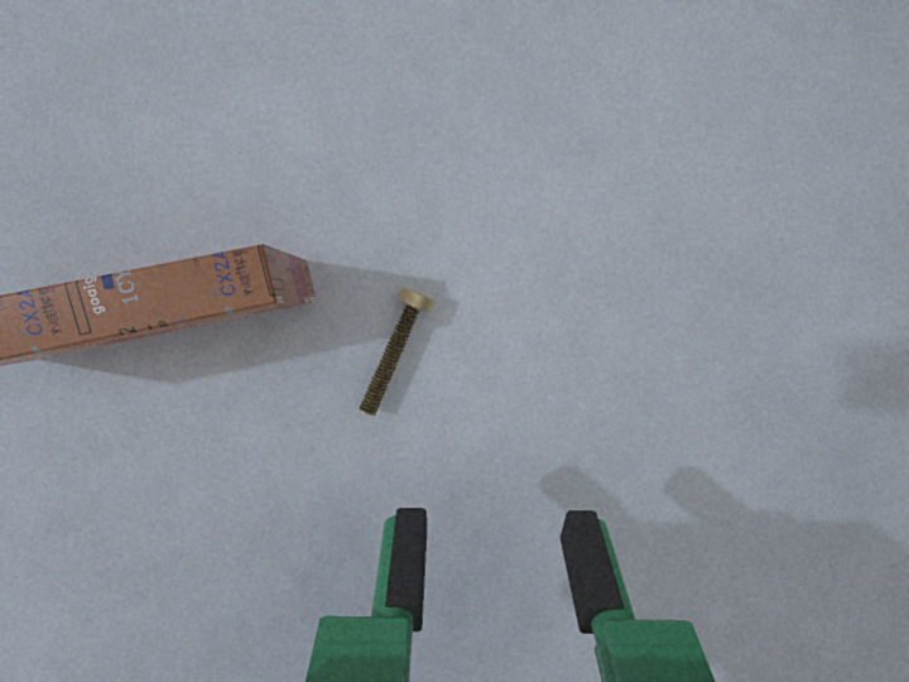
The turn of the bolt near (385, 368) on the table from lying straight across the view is 66°.
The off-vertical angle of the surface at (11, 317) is 90°.
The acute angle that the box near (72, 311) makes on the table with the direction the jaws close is 13°.
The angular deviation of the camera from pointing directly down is 8°.
